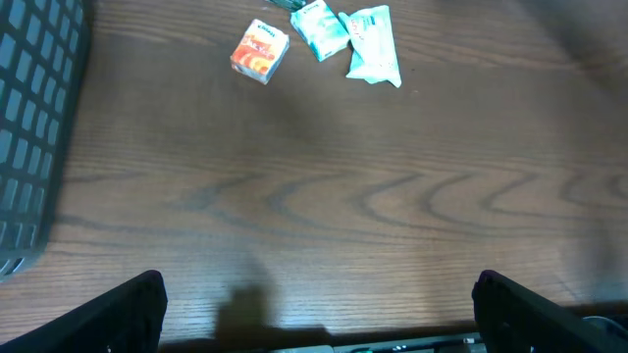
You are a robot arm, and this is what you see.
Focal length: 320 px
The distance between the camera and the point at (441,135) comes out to 47.1 cm.
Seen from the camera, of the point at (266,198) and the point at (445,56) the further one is the point at (445,56).
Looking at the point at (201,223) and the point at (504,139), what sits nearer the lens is the point at (201,223).
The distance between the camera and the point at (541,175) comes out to 49.0 cm.
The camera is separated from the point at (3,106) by 26.4 cm.
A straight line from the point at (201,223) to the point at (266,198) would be 8.3 cm long.
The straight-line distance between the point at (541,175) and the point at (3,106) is 65.4 cm.
